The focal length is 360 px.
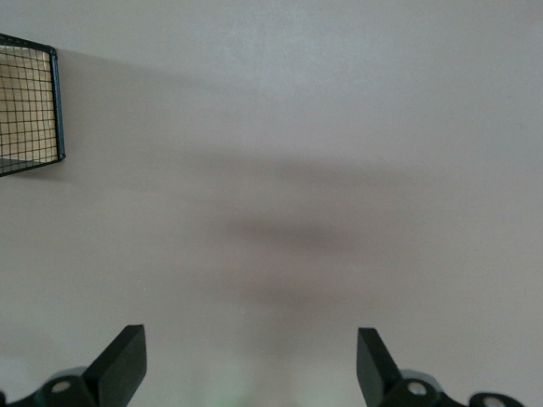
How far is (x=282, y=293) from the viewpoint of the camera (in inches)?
23.04

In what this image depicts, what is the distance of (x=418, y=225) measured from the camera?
0.54 m

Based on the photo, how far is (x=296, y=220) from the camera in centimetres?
54.9

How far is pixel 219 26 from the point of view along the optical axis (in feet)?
1.57

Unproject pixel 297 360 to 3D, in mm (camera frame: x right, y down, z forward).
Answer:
(45, 273, 621)

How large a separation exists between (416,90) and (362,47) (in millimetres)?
94

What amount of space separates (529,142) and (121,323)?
27.45 inches

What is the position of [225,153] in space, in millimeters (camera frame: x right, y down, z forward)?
(-66, -73, 526)

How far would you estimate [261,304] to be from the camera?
23.34 inches

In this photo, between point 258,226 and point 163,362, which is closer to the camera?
point 258,226

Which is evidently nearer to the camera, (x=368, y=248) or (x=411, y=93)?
(x=411, y=93)

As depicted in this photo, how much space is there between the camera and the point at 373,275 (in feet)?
1.86

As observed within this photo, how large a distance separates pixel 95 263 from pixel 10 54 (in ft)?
1.04

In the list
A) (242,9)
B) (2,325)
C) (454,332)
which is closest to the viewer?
(242,9)

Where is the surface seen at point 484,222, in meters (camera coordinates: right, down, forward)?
(0.322, 0.028, 0.534)

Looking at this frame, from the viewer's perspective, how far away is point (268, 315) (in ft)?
1.96

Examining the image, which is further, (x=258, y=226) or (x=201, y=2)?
(x=258, y=226)

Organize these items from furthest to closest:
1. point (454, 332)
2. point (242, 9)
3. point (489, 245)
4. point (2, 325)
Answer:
point (2, 325)
point (454, 332)
point (489, 245)
point (242, 9)

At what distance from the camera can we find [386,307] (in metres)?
0.58

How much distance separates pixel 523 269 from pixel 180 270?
544mm

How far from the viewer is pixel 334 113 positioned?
19.77 inches

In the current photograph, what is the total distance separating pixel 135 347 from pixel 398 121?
1.511 ft

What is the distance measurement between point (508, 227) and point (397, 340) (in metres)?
0.25
